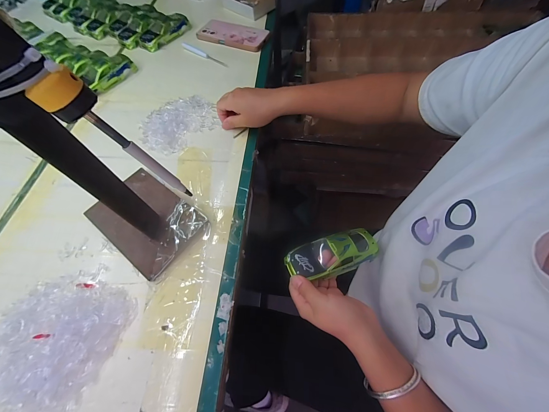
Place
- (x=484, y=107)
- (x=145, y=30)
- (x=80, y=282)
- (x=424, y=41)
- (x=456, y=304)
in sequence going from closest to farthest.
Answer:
(x=456, y=304)
(x=484, y=107)
(x=80, y=282)
(x=145, y=30)
(x=424, y=41)

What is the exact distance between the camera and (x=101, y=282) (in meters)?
0.29

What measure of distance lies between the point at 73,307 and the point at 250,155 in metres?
0.29

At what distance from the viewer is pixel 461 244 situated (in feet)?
0.77

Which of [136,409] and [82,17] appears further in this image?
[82,17]

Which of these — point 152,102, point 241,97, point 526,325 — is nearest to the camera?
point 526,325

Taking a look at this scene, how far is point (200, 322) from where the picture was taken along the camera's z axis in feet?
0.88

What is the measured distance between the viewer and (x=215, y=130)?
1.354 feet

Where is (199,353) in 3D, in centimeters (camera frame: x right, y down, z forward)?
(-8.1, 15.7, 25.4)

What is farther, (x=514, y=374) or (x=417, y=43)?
(x=417, y=43)

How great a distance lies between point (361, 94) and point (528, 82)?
0.629 feet

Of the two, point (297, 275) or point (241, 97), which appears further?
point (241, 97)

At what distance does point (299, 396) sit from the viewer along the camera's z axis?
38.0 centimetres

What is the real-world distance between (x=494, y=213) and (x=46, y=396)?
0.46 metres

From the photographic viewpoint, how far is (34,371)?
0.24 metres

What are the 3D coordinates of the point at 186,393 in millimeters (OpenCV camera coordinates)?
(-88, 186, 237)

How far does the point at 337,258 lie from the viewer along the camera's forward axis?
1.033ft

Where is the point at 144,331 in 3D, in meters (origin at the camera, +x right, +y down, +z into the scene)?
(-0.144, 0.140, 0.264)

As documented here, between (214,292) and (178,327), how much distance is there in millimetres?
51

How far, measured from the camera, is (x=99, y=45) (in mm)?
556

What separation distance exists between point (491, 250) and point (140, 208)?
1.180 feet

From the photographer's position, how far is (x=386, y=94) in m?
0.36

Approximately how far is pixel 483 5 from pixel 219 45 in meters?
0.76
